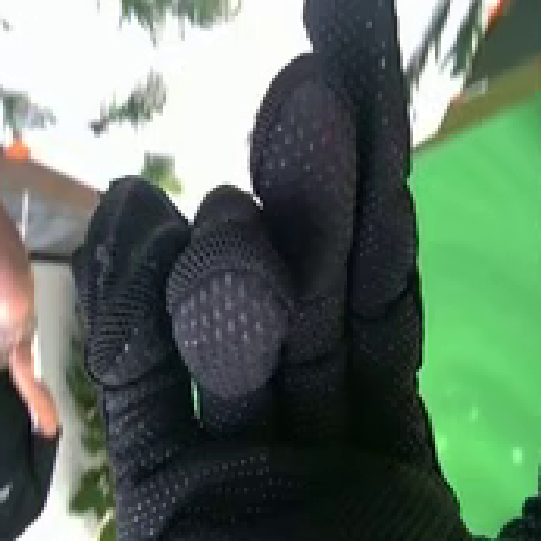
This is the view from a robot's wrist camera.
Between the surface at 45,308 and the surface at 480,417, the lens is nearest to the surface at 480,417.
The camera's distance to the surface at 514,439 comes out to 4.0 feet.
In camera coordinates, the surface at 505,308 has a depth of 4.0 feet.
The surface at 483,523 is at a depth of 4.0 feet.
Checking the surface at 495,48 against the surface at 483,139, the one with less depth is the surface at 495,48.
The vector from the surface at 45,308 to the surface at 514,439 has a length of 10.7 feet.
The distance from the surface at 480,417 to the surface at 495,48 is 3.8 feet.
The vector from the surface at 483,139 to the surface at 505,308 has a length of 1.1 feet.
